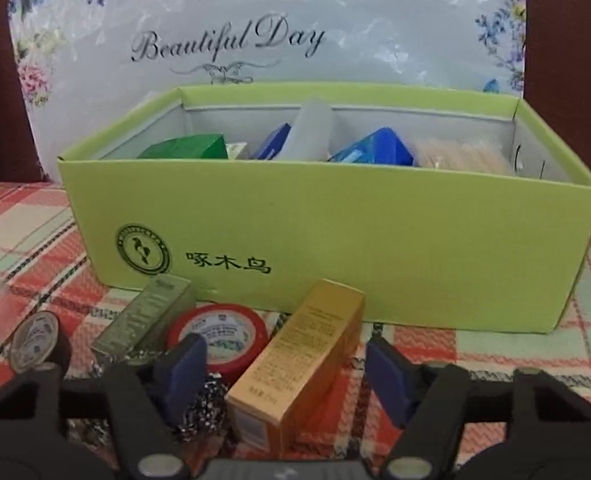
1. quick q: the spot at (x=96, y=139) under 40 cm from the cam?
Yes.
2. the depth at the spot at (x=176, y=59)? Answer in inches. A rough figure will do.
Approx. 13 in.
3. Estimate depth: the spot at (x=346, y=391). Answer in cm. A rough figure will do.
Approx. 18 cm.
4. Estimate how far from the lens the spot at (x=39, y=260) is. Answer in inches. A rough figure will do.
Approx. 11 in.
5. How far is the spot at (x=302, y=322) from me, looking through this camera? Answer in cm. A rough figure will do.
Approx. 18 cm.
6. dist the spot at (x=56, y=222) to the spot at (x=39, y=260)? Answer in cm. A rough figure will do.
Approx. 6 cm.
